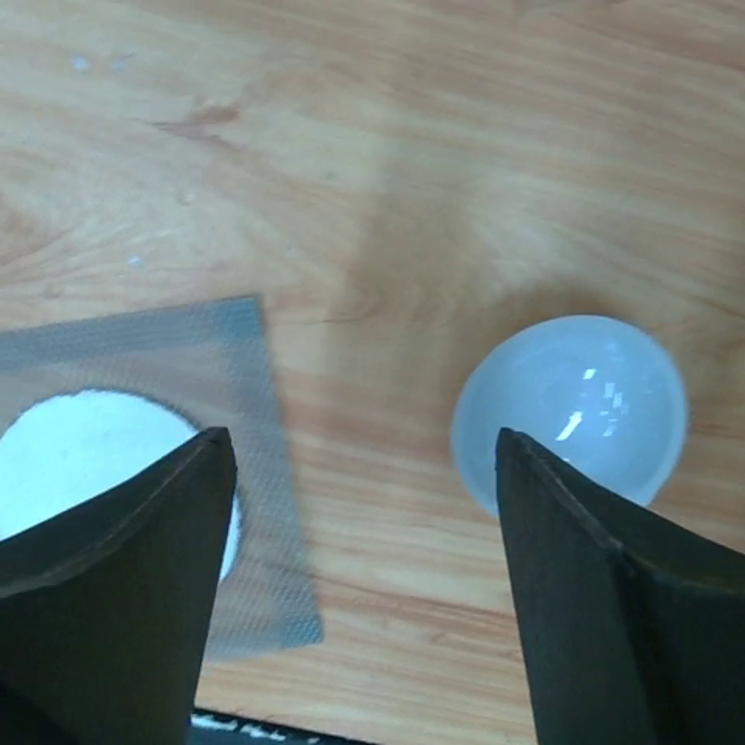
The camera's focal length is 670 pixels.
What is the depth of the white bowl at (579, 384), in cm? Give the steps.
Actual size ≈ 6.4 cm
Edge pixels: (453, 420), (686, 406)
Size in the image = √((686 − 453)² + (420 − 406)²) = 233 px
Distance = focal length × actual size ÷ size in the image = 670 × 6.4 ÷ 233 = 18.4 cm
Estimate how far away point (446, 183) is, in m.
0.187
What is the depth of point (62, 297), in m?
0.199
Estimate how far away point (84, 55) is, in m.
0.178
